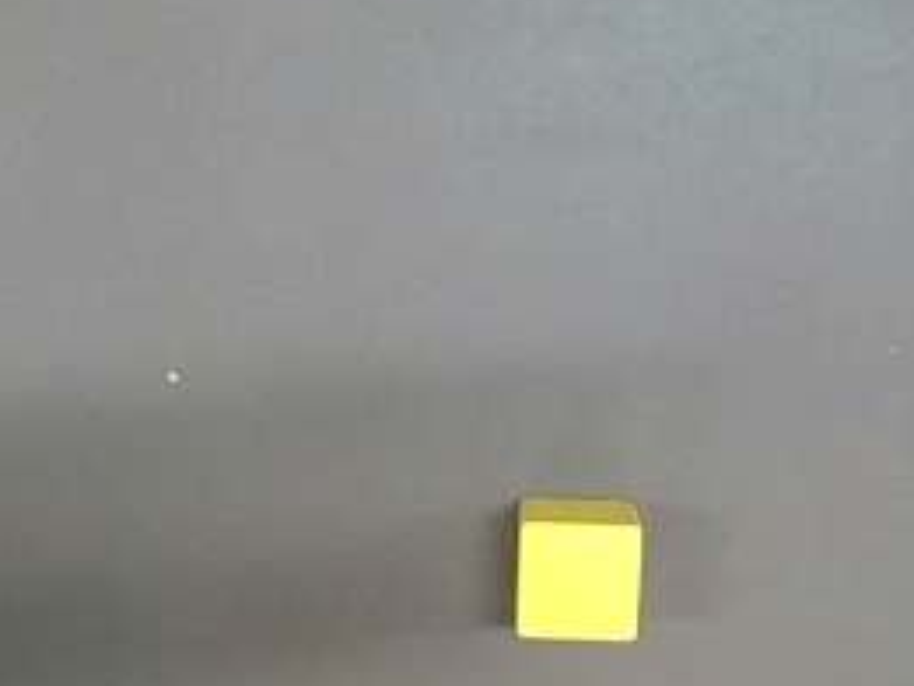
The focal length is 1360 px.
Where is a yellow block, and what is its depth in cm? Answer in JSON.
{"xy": [579, 540], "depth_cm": 54.4}
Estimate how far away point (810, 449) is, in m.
0.585
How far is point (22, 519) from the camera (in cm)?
59.6
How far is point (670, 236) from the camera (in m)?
0.570
